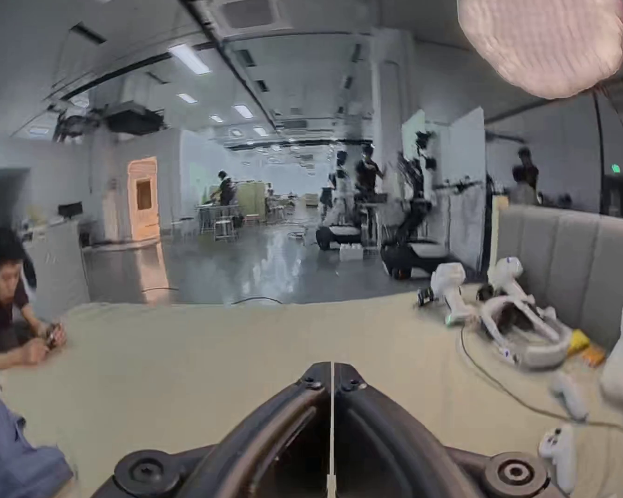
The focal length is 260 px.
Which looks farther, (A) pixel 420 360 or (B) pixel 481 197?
(B) pixel 481 197

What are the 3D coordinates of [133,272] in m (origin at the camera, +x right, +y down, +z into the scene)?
(-2.666, 0.337, 3.408)

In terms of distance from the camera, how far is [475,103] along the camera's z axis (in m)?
5.32

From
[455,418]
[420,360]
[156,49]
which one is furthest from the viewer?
[156,49]

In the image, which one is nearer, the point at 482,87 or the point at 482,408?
the point at 482,408

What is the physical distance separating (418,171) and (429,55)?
528.6 cm

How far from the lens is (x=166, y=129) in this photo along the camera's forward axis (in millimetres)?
5883

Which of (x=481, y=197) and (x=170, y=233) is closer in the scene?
(x=481, y=197)

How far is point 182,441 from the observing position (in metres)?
0.35

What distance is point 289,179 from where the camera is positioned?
6903 millimetres

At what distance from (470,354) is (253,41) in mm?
7099

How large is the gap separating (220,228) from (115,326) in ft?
16.93

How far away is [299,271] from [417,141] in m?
1.99

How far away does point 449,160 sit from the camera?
2938 millimetres

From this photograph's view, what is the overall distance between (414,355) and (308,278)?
232.1cm

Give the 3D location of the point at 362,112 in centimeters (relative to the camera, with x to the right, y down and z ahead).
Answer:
(129.4, -365.5, 639.8)

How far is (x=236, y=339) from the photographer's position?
73.4cm

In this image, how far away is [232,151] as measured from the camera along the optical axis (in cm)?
682.2

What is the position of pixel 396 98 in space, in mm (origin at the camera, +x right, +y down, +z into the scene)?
(1854, -3418, 5142)

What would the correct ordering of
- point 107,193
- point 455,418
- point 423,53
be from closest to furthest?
point 455,418 → point 423,53 → point 107,193

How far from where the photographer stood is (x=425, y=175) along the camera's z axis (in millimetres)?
2303

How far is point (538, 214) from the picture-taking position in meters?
0.67

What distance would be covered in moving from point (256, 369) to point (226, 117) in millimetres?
7570
